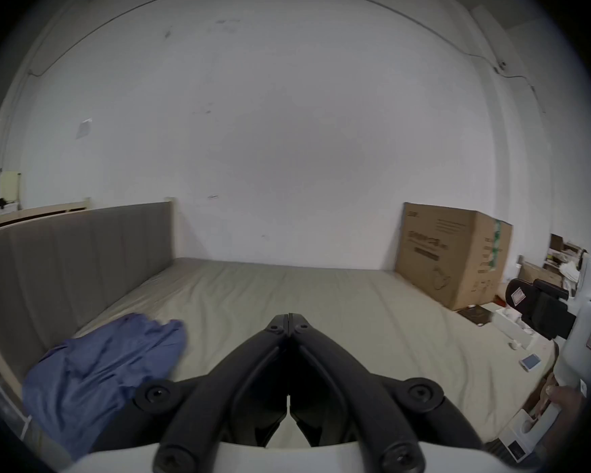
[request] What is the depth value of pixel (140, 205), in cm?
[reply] Close to 69.3 centimeters.
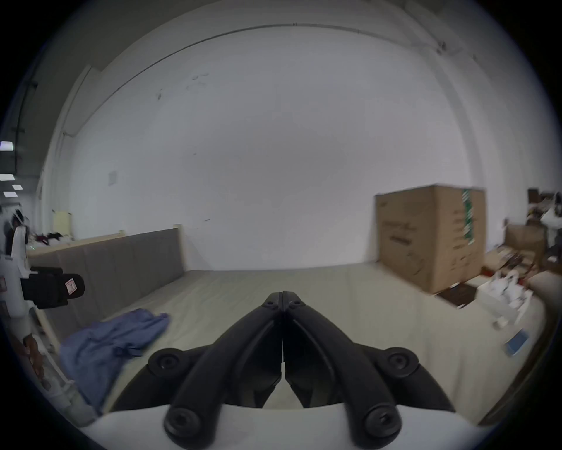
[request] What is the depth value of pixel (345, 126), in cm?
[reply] Close to 105.7 centimeters.
